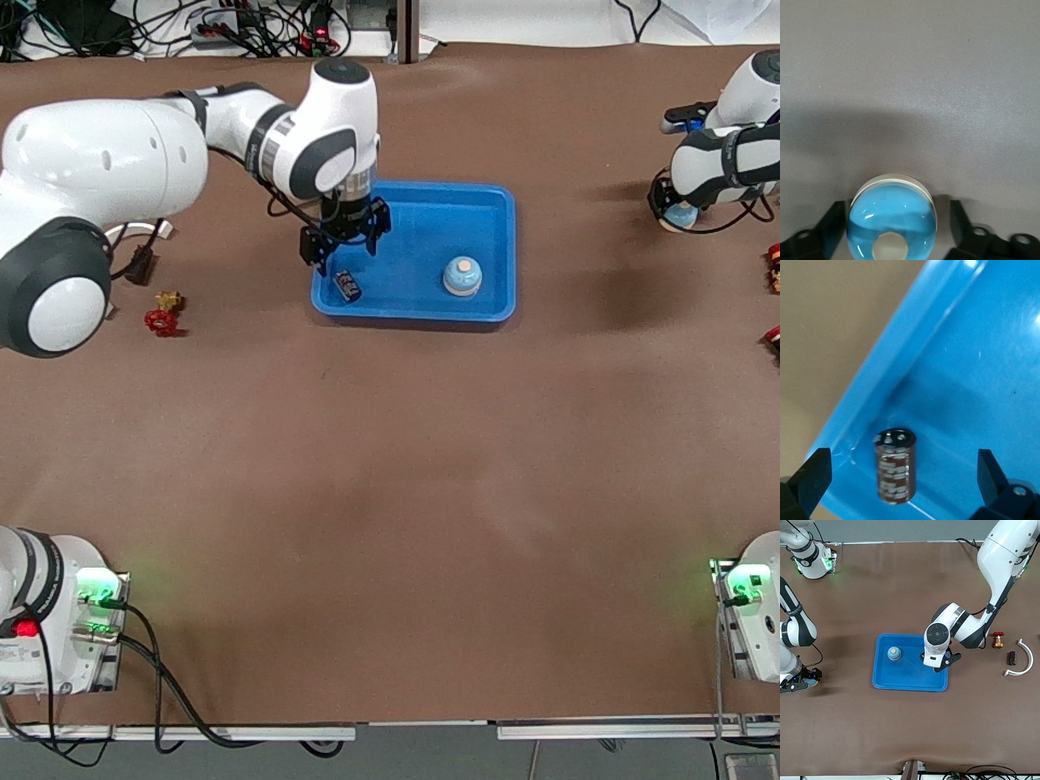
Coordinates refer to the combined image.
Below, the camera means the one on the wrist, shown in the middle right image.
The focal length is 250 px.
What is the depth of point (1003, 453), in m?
0.182
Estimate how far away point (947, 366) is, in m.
0.170
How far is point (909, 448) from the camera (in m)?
0.157
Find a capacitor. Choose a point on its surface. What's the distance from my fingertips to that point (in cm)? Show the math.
Where the fingertips would meet: at (904, 462), depth ≈ 16.4 cm
Capacitor: at (895, 475), depth ≈ 16.0 cm
Forward = object depth − fingertip depth = 16.0 − 16.4 = -0.4 cm
Right of the fingertips ≈ -0.6 cm
Down from the fingertips ≈ 0.7 cm
Straight-line distance = √(forward² + right² + down²) = √((-0.4)² + (-0.6)² + 0.7²) = 1.0 cm
